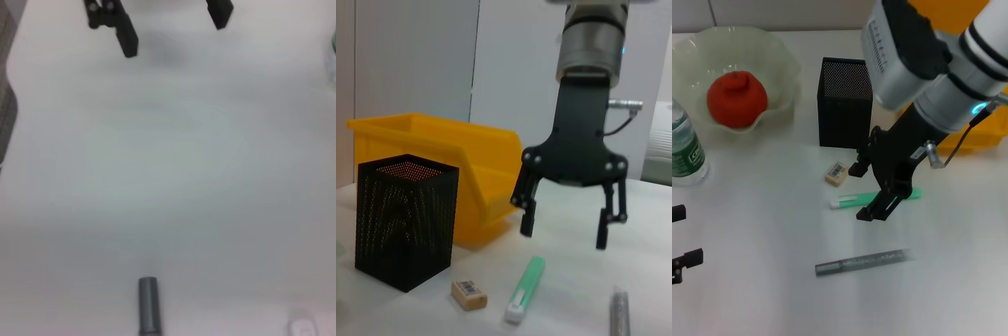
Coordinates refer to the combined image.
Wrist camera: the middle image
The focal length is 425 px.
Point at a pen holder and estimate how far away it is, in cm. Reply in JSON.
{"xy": [406, 220], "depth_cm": 38.3}
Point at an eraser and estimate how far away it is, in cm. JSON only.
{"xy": [469, 294], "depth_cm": 38.5}
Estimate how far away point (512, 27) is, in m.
0.94
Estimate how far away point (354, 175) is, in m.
0.70
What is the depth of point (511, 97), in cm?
97.7
